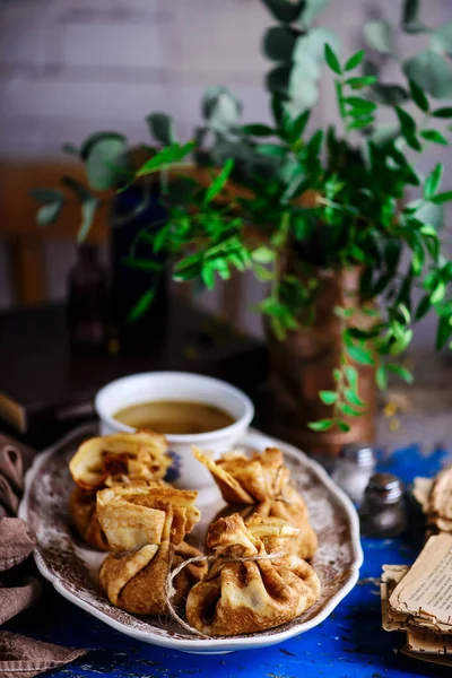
Find the depth of the small metal shaker seen at (383, 507).
A: 106.4 centimetres
B: 49.1 centimetres
C: 230.5 centimetres
D: 22.7 centimetres
A
The copper vase seen at (316, 372): how long?
A: 7.9 centimetres
B: 34.1 centimetres
C: 16.4 centimetres
C
Width of the golden brown crepe seen at (250, 580) greater than 22 centimetres?
A: No
B: Yes
A
Does the copper vase seen at (316, 372) fit in 20 centimetres of space side to side?
A: Yes
B: No
A
how far is the golden brown crepe seen at (250, 580) from the white ceramic bowl seen at (180, 392) in real life
A: 28.8 centimetres
B: 52.8 centimetres
A
Find the true width of the white ceramic bowl seen at (180, 392).
A: 27.4 centimetres
B: 5.9 centimetres
C: 12.7 centimetres
C
Say which is nearer to the lens: the white ceramic bowl seen at (180, 392) or the golden brown crepe seen at (250, 580).
A: the white ceramic bowl
B: the golden brown crepe
B
Could you tell me how long the dark glass bottle seen at (136, 279) is in the real world?
A: 17.0 centimetres
B: 37.8 centimetres
C: 11.4 centimetres
D: 25.4 centimetres
A
